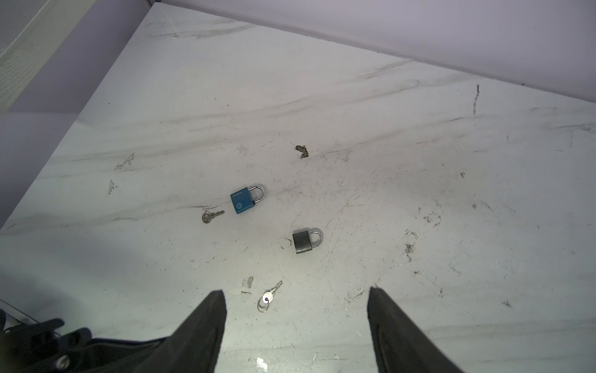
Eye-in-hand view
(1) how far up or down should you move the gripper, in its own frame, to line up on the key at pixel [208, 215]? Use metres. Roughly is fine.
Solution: down 0.15
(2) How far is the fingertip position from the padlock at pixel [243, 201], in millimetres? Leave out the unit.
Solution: 307
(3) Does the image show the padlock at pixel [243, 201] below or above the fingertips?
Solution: above
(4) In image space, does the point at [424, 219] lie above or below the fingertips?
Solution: above
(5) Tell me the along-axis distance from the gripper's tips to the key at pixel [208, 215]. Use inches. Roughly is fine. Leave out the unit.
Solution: 10
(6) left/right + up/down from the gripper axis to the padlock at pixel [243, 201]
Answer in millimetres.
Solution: left 91, then down 118
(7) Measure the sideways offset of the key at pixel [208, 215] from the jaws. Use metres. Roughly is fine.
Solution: left 0.16
